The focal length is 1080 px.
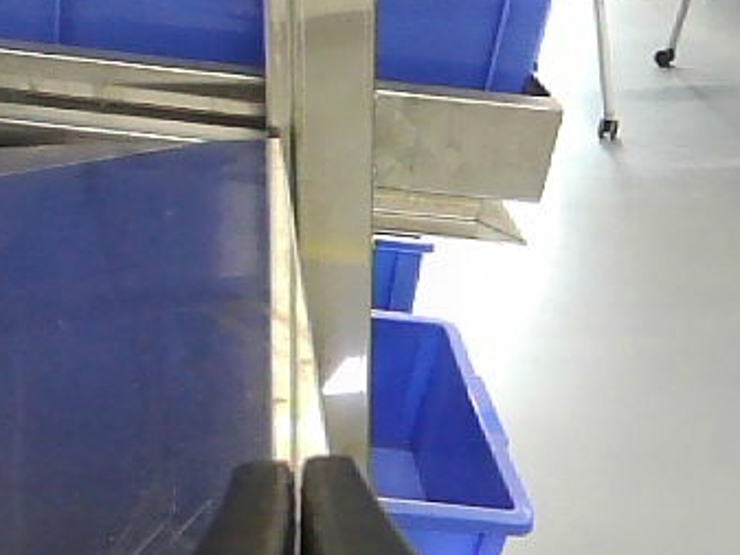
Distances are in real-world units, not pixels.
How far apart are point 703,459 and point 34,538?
1.501 m

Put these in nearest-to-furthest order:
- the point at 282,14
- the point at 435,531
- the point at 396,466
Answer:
the point at 282,14
the point at 435,531
the point at 396,466

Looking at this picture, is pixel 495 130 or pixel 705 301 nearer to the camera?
pixel 495 130

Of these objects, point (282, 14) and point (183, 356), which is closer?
point (183, 356)

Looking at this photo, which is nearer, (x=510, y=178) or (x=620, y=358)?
(x=510, y=178)

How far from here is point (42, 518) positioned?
33.5 cm

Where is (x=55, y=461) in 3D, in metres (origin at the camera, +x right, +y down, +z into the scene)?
(-0.107, 0.063, 0.361)

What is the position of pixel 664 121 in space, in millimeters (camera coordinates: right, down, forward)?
(778, -416, 2968)

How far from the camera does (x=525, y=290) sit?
2134mm

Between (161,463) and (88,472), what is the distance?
0.079 feet

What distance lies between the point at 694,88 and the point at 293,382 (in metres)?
2.995

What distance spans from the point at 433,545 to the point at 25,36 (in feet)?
2.027

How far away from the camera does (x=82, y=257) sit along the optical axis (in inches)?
19.84

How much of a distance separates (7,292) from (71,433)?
0.119 metres

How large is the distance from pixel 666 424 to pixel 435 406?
0.629m

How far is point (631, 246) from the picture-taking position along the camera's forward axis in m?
2.319

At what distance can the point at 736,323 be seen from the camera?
205.0 cm

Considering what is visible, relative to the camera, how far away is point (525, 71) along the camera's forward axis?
75.7 cm

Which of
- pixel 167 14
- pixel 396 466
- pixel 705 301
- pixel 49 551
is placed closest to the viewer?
pixel 49 551

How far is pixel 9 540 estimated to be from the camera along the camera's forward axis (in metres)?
0.325

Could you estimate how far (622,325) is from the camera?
6.661 ft

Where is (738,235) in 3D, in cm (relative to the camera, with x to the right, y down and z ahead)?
(77.5, -8.8, 237.3)

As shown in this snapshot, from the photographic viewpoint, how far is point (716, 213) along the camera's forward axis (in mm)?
2470
